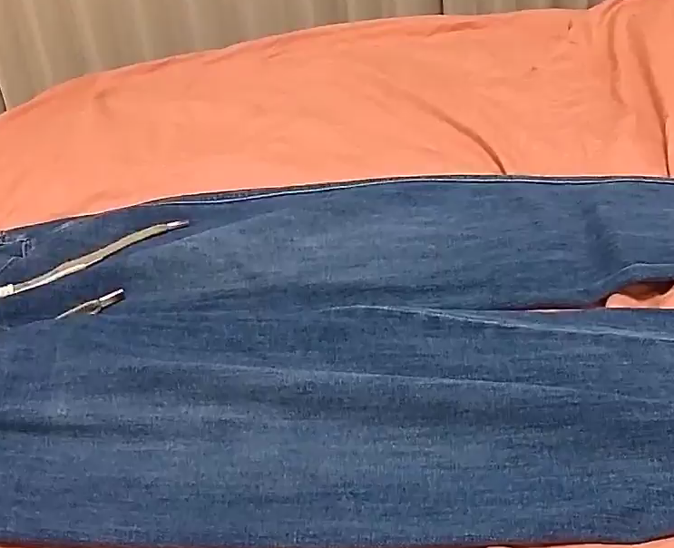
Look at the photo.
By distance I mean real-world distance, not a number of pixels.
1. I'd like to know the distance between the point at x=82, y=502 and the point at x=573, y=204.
486 mm
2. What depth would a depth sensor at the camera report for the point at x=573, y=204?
603 mm
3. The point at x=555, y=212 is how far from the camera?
595 mm
